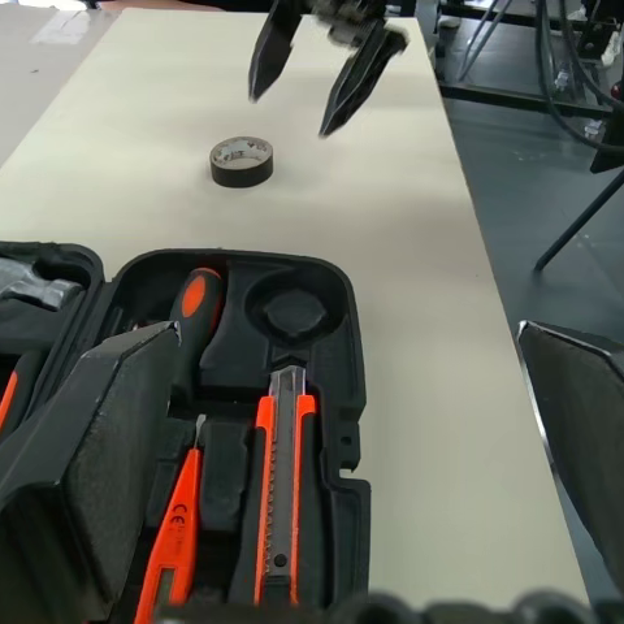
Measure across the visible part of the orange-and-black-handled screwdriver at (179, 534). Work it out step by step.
Actual size ≈ 1.6 cm
Edges: (158, 529), (196, 538)
Size in pixels = √((196 - 158)² + (538 - 529)²) = 39 px
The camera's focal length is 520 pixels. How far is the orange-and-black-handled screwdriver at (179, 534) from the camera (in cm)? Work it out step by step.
Distance = focal length × actual size / size in pixels = 520 × 1.6 / 39 = 21.3 cm
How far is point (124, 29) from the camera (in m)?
0.605
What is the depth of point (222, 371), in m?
0.261
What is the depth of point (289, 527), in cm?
21.3
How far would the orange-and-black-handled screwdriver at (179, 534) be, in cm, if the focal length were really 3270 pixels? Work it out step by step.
Distance = focal length × actual size / size in pixels = 3270 × 1.6 / 39 = 134.2 cm
